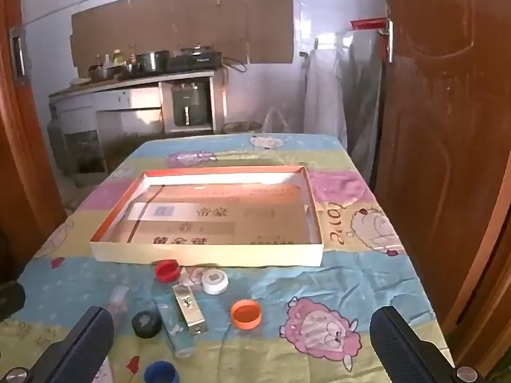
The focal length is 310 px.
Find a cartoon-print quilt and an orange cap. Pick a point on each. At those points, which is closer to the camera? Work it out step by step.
Cartoon-print quilt: at (350, 277), depth ≈ 34.0 cm
Orange cap: at (246, 313), depth ≈ 29.9 cm
Compare the depths: 29.9 < 34.0
Closer: orange cap
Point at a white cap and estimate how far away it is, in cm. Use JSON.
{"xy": [215, 281], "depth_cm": 33.3}
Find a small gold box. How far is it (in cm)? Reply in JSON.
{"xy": [189, 308], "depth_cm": 29.5}
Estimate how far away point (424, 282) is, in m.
0.769
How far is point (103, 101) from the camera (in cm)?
176.0
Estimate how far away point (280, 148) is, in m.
0.714
